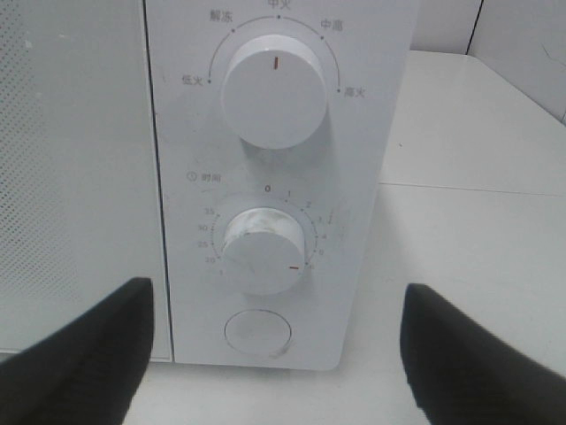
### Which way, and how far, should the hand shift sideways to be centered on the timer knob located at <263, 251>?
left 0.7 centimeters

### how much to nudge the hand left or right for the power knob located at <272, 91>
left 0.3 centimeters

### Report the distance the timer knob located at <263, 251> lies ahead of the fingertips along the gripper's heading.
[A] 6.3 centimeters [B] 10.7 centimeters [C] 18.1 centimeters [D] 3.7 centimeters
[A] 6.3 centimeters

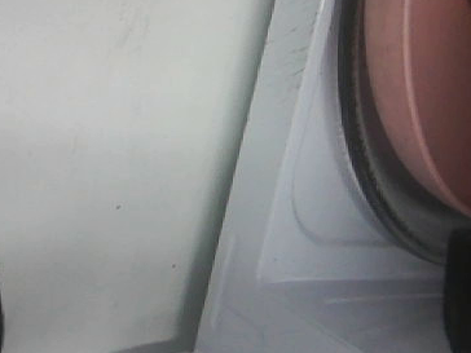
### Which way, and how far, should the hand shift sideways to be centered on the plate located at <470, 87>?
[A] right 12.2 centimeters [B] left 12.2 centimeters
[A] right 12.2 centimeters

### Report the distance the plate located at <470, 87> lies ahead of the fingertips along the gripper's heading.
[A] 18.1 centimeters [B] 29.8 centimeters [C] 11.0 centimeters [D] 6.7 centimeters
[A] 18.1 centimeters

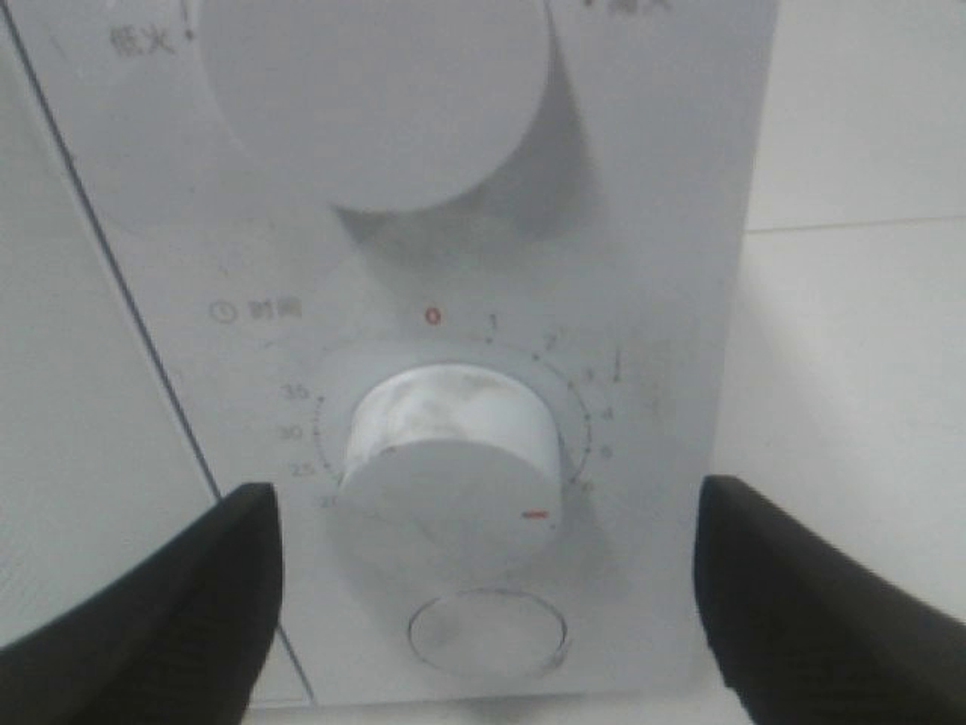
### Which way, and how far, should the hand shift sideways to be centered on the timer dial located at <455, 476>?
left 0.5 centimeters

